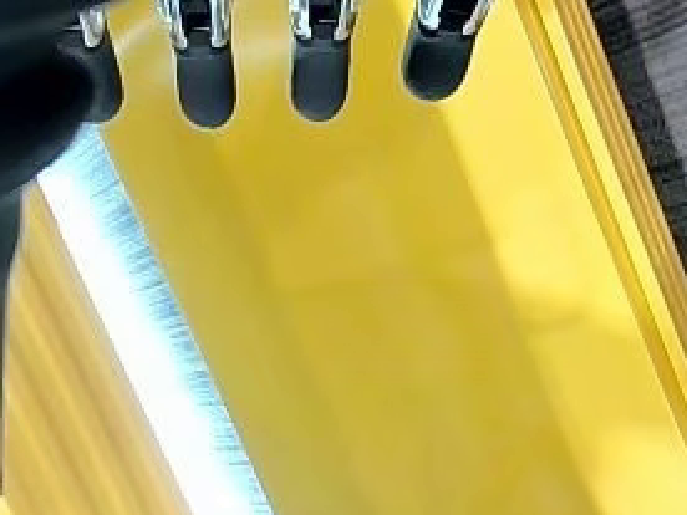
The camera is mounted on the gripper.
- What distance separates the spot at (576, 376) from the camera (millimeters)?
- about 487 mm
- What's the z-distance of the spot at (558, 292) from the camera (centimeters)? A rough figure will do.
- about 47 cm
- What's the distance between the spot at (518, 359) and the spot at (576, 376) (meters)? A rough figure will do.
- about 0.04 m
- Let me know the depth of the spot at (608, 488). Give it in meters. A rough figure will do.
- about 0.50 m
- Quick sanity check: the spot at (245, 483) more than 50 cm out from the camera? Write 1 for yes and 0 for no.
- 1
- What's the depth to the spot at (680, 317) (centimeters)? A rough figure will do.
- about 45 cm
